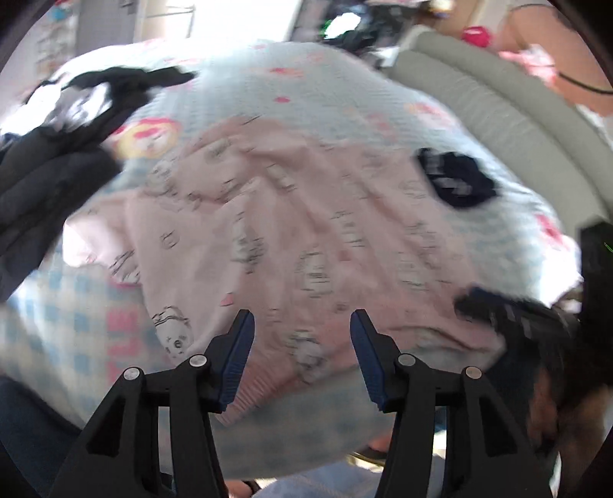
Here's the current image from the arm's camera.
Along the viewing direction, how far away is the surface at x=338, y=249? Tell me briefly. Approximately 20.3 centimetres.
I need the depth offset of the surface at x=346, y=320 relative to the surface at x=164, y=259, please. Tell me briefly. by 3.0 centimetres
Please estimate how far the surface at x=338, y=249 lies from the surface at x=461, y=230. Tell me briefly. Best guess: 22.8 centimetres.
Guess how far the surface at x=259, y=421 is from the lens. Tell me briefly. It's 12.2 centimetres away.
